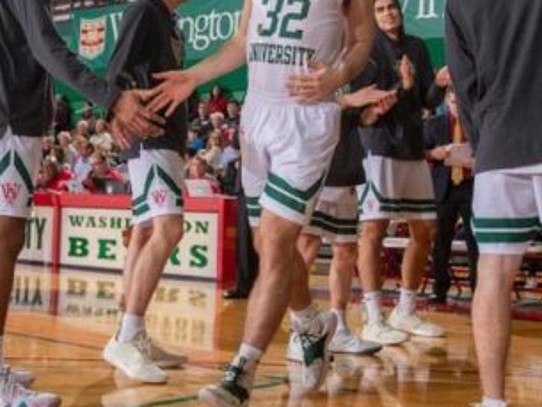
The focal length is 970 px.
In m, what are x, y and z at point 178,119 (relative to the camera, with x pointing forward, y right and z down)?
(4.62, -0.44, -0.40)

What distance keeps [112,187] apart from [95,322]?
6.37m

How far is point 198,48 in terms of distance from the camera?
55.2 ft

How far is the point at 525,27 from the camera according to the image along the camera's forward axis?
3.13 m

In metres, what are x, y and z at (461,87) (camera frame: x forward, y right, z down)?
(3.39, 0.66, -0.41)

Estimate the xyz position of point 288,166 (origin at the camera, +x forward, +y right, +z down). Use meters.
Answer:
(3.57, 0.06, -0.14)

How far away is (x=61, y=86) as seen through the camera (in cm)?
2106

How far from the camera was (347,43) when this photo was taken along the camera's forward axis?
148 inches

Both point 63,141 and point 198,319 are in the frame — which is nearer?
point 198,319

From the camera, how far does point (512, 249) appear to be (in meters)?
3.17

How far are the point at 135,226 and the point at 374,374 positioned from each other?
4.37 feet

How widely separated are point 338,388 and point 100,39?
14.9 meters

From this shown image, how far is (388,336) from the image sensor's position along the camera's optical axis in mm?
5590

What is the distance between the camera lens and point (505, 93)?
3.17 metres

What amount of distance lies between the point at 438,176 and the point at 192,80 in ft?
16.9

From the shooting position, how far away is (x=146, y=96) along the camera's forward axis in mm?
3467

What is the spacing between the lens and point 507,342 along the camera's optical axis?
3.19 m

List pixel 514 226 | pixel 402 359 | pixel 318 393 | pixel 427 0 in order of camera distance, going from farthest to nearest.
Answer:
pixel 427 0 > pixel 402 359 > pixel 318 393 > pixel 514 226

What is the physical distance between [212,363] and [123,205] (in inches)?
247

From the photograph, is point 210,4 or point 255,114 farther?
point 210,4

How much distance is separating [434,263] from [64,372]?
15.6 feet

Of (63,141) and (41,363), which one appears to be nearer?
(41,363)

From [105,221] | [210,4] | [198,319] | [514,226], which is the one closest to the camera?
[514,226]
